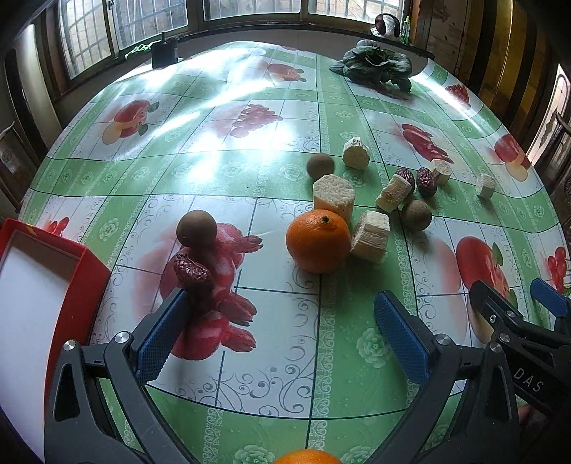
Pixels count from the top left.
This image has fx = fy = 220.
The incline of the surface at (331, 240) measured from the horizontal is 48°.
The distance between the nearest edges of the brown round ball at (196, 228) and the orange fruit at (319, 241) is 4.2 cm.
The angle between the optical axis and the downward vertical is 35°.
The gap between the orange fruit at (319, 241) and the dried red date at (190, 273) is 4.3 cm.
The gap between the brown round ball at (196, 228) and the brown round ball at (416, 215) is 12.3 cm.
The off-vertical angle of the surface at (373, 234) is 56°.
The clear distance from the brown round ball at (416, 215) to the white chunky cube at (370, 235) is 2.9 cm.
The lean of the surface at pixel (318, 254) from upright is 27°.
